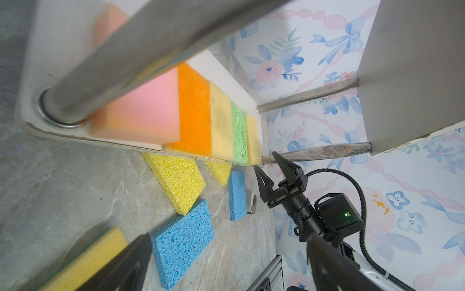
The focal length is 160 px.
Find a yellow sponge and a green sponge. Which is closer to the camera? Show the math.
Yellow sponge: pixel (176, 172), depth ≈ 26.7 cm
Green sponge: pixel (239, 131), depth ≈ 33.8 cm
Depths: 26.7 < 33.8
Answer: yellow sponge
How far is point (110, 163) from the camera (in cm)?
19.8
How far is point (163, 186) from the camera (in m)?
0.253
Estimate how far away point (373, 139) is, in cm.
36.0
